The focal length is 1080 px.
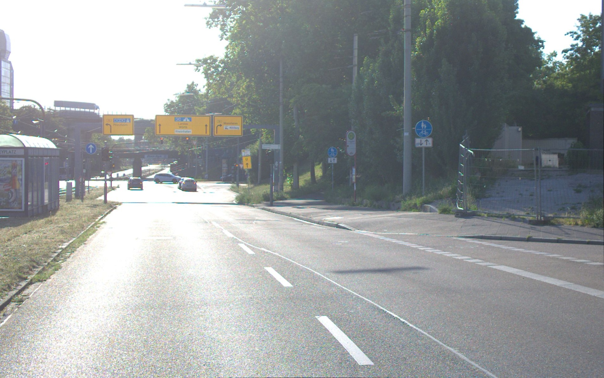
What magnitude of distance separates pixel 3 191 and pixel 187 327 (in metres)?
29.0

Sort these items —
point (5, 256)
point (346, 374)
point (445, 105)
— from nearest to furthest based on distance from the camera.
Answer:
point (346, 374) < point (5, 256) < point (445, 105)

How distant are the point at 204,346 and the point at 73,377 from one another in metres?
1.61

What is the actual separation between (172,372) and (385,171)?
1853 inches

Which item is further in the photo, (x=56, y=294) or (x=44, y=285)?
(x=44, y=285)

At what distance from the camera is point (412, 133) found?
43.8 meters

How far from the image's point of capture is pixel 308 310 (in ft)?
39.0

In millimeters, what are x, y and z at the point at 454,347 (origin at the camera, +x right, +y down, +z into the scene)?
(1342, 1399, 9382)

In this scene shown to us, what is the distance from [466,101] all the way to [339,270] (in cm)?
2705

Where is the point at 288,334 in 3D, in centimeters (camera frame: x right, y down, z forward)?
(-11, 140, 1020)

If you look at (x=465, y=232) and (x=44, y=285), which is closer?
(x=44, y=285)

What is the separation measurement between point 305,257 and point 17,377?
11.2m

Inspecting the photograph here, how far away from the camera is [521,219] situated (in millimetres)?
29282

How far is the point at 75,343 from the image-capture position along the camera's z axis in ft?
32.3

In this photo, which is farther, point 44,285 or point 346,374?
point 44,285

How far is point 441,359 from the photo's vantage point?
8.76 m

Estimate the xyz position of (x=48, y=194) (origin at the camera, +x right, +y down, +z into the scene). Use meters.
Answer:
(-9.68, 0.37, 41.58)

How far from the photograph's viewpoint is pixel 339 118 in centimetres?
6651

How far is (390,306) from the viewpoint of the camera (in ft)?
39.7

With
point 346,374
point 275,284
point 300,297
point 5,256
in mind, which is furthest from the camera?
point 5,256

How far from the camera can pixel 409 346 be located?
30.8 ft

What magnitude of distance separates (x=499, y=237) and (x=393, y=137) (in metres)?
26.2

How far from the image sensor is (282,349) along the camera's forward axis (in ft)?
30.4
